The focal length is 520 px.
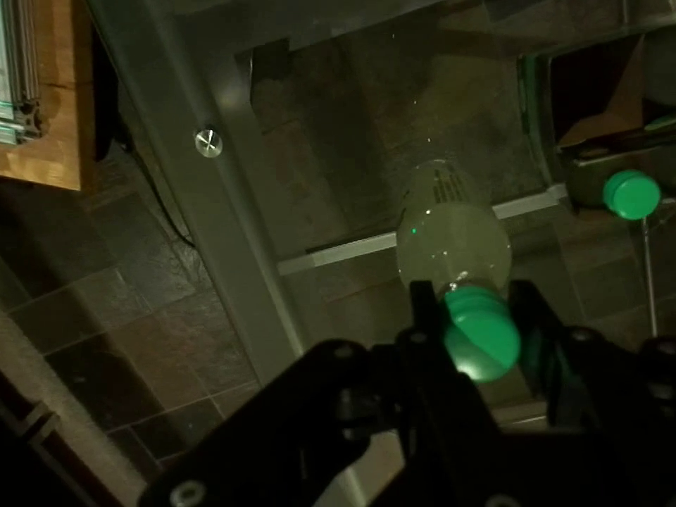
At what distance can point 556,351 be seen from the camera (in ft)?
0.407

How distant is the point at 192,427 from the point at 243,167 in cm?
134.8

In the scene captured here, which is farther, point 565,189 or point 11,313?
point 11,313

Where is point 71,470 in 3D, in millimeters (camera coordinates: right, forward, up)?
(-838, 1709, -686)

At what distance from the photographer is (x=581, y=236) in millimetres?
1196

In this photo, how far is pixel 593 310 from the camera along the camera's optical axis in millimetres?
1271

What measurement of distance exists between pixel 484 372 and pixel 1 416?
1809 millimetres

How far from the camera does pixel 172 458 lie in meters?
1.701

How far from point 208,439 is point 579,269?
1295mm

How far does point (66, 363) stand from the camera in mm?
1605

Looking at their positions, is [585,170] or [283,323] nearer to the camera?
[585,170]

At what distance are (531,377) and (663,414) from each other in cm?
5.6

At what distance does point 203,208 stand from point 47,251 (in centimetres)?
114.6

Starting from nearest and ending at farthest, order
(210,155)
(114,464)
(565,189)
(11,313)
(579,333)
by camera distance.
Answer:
(579,333) → (565,189) → (210,155) → (11,313) → (114,464)

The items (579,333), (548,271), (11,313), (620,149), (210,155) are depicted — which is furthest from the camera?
(11,313)

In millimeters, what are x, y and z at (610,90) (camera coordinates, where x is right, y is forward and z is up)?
(167, 305, 100)

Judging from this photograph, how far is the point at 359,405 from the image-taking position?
0.117 metres

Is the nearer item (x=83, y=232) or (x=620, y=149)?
(x=620, y=149)

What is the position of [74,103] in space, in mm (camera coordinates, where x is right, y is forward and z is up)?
(-243, 505, 140)

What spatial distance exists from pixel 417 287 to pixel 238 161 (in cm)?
36.6

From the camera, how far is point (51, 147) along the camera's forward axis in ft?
1.721

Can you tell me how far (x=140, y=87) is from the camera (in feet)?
1.524

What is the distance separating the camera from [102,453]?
173.3cm
